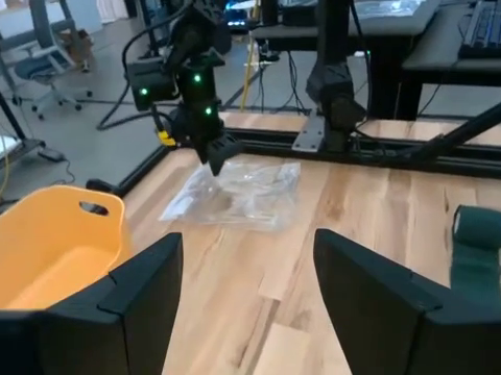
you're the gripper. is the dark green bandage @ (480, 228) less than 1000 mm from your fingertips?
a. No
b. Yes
b.
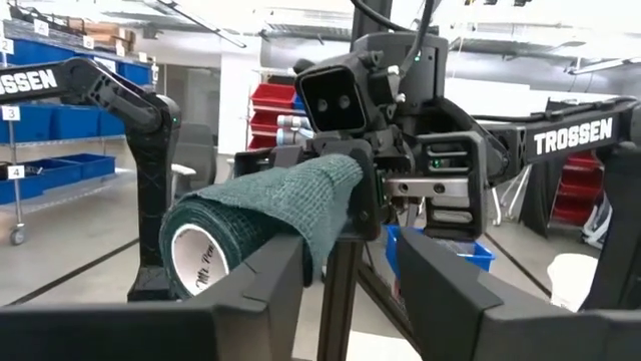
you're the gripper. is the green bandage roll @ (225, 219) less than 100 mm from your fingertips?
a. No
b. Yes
b.
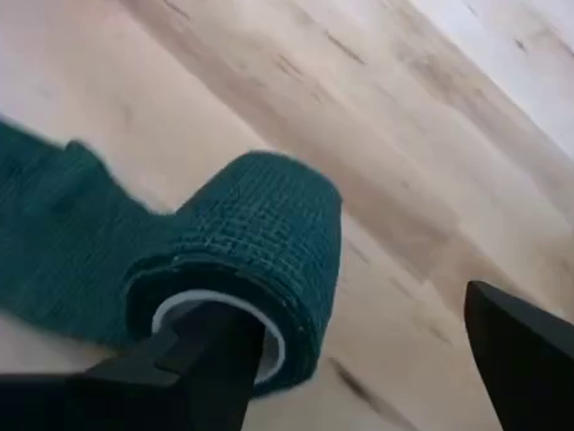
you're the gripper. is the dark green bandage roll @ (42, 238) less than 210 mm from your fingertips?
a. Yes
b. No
a.
